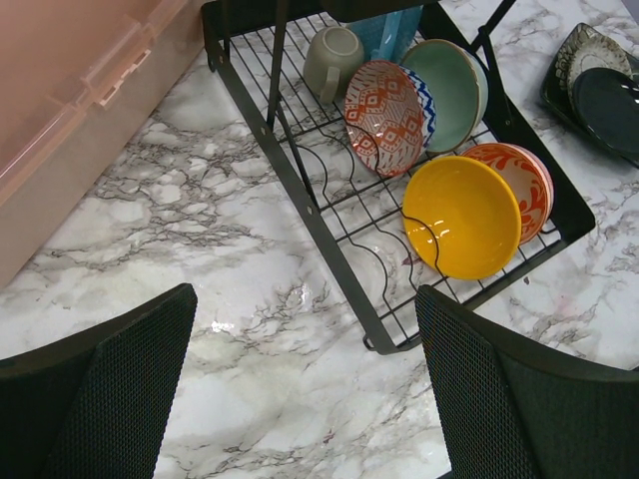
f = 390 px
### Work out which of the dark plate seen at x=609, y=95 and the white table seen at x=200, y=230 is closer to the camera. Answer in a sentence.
It looks like the white table is nearer.

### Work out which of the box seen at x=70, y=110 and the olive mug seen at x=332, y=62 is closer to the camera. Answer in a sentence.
It looks like the box is nearer.

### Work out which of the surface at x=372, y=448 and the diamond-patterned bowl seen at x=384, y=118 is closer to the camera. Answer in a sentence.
It looks like the surface at x=372, y=448 is nearer.

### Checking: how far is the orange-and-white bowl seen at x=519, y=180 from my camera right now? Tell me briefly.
Looks like 37.5 cm.

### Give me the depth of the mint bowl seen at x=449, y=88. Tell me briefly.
Somewhere near 41.2 cm.

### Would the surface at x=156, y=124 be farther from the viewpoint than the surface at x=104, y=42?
Yes

